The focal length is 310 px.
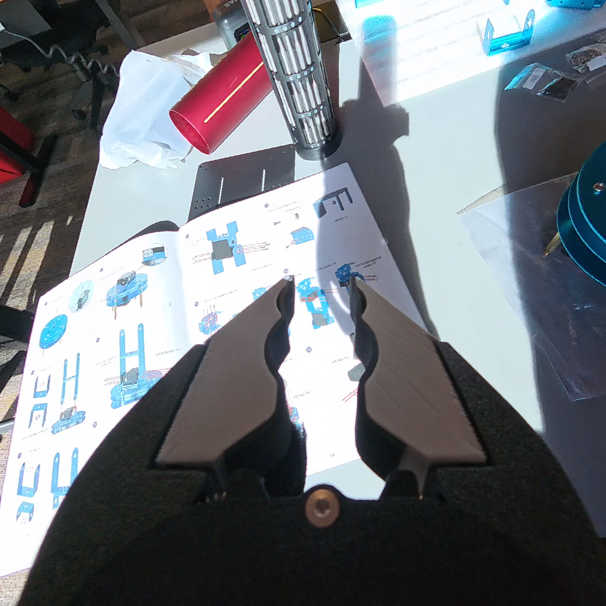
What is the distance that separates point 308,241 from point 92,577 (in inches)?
11.49

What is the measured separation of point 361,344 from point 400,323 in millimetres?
16

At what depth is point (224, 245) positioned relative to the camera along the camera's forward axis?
1.107 feet

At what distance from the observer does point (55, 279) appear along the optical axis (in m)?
1.604

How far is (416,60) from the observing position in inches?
14.69

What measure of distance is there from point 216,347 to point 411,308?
20.4 centimetres

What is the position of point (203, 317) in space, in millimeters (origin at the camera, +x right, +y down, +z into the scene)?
(-96, 16, 309)

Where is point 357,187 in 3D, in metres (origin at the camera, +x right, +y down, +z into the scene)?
(0.059, -0.122, 0.327)

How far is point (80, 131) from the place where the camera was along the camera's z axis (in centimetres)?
210.6

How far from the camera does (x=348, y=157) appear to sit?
34.8cm

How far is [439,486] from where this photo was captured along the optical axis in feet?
0.192

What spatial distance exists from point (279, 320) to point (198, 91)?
0.382m

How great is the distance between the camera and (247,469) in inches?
2.37

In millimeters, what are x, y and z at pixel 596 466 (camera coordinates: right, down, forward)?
(190, 106, 181)

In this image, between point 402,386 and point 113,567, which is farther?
point 402,386

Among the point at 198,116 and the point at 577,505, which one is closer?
the point at 577,505

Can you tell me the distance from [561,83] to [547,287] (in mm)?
233

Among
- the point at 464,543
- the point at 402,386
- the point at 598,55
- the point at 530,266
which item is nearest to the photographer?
the point at 464,543

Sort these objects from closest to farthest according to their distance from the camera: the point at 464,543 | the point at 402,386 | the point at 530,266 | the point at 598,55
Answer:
the point at 464,543 → the point at 402,386 → the point at 530,266 → the point at 598,55

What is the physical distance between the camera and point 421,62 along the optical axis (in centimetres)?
36.9

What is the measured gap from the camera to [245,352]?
9.1cm

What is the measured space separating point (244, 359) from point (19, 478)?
36.1 cm

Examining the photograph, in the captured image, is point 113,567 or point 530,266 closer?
point 113,567
